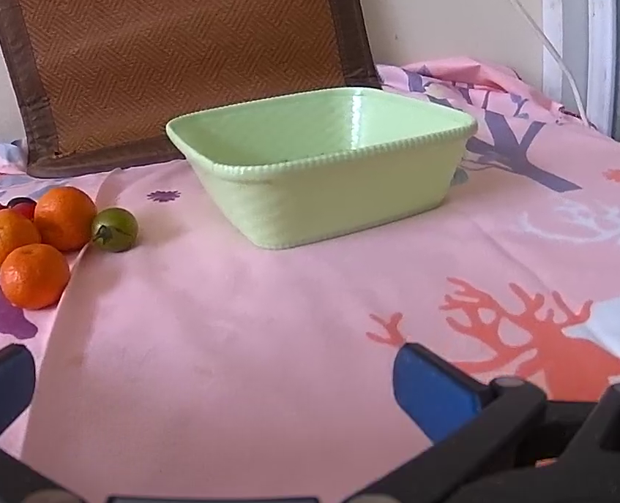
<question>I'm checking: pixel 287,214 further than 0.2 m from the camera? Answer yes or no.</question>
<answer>yes</answer>
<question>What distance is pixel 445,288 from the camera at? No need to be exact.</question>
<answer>0.26 m</answer>
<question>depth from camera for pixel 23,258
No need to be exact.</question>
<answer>0.25 m</answer>
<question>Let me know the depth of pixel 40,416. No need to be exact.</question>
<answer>0.19 m</answer>
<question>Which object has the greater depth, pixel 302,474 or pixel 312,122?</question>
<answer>pixel 312,122</answer>
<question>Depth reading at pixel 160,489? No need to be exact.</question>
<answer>0.17 m</answer>
